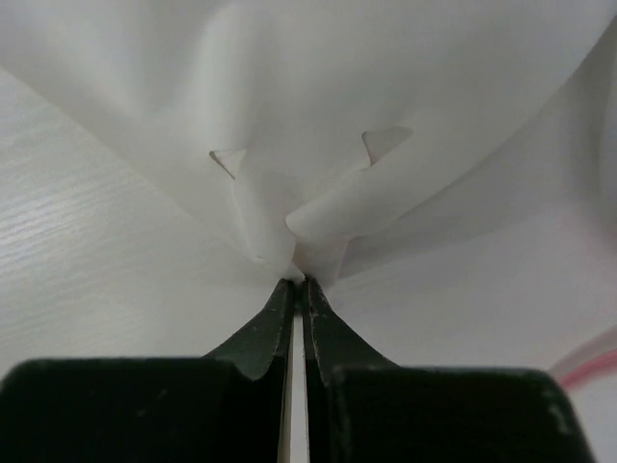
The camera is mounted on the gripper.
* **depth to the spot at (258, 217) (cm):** 13.2
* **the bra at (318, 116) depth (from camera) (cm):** 11.3
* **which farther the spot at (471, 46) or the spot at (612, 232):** spot at (612, 232)
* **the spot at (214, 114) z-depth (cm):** 11.1
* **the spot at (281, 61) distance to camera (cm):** 10.3
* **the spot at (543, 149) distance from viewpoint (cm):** 12.2
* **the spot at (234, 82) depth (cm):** 10.5
